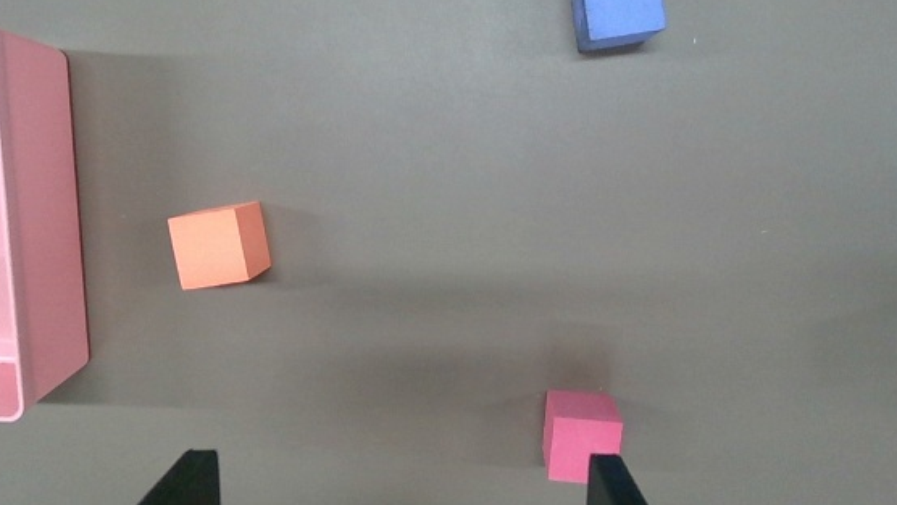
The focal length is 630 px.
Is the gripper going to be short of the block at (x=220, y=244) even after moving 10 cm in the direction it points? Answer yes or no.
yes
Sideways and up-down adjustment to point the claw at the block at (x=220, y=244)? Measure in centimeters.
17.8 cm to the left; 2.0 cm up
